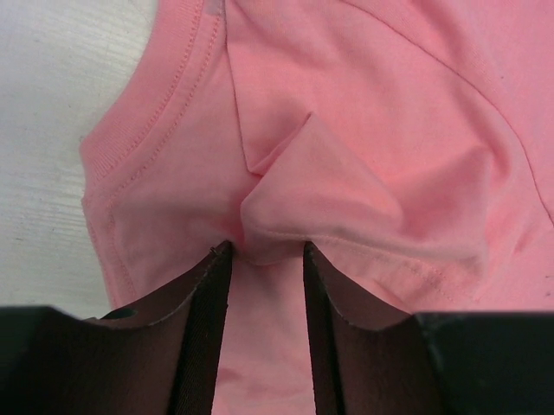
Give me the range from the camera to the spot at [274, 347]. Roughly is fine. 17 cm.
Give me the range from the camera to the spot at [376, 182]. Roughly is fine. 15 cm.
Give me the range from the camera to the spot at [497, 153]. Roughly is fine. 17 cm.
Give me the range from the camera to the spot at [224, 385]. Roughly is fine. 17 cm.
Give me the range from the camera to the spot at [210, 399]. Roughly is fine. 10 cm.
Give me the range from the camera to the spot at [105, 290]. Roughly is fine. 14 cm.
